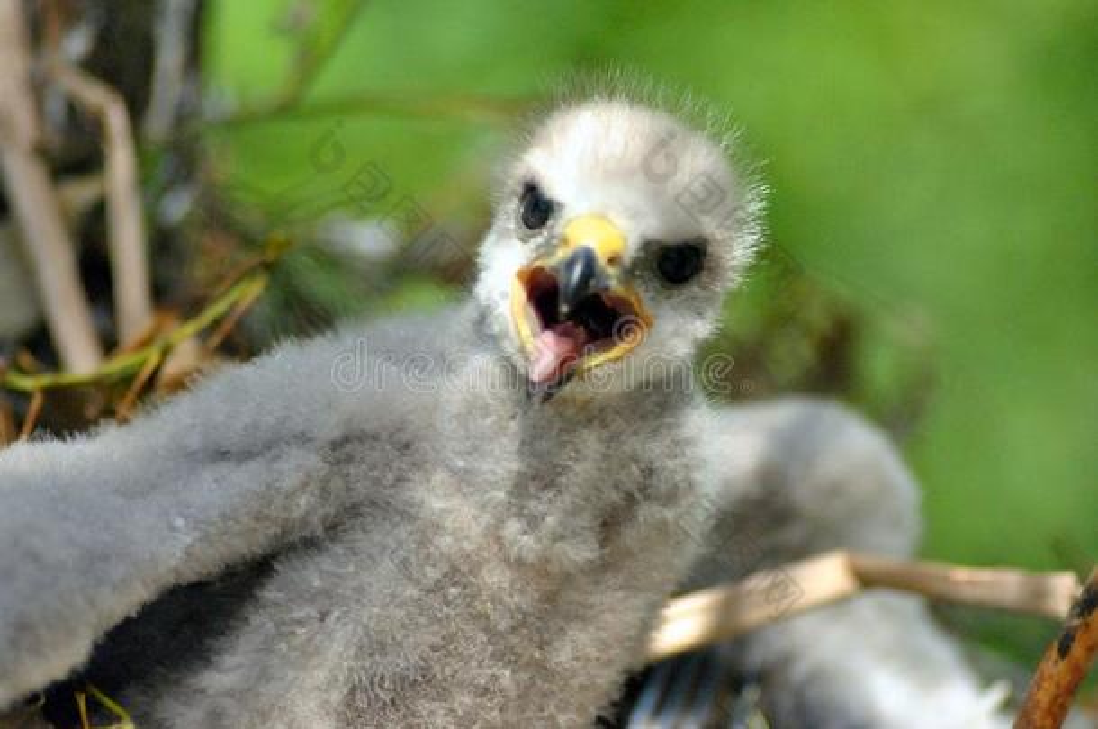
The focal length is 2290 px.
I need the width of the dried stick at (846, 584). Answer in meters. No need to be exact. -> 0.01m
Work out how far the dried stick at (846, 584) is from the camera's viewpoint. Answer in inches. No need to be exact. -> 22in
